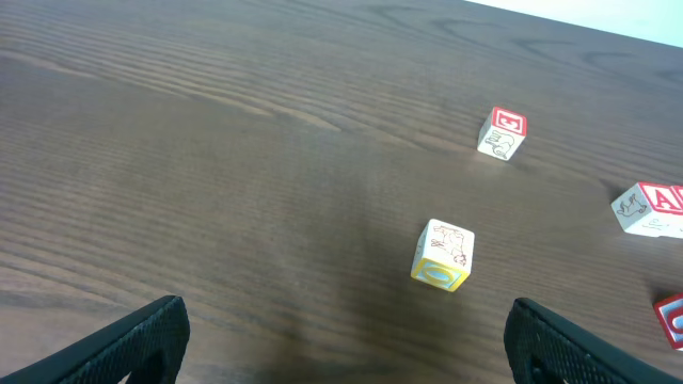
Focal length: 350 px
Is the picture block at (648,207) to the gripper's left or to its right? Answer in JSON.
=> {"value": "right"}
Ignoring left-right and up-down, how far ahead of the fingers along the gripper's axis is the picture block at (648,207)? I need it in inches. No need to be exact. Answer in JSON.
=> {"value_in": 6}
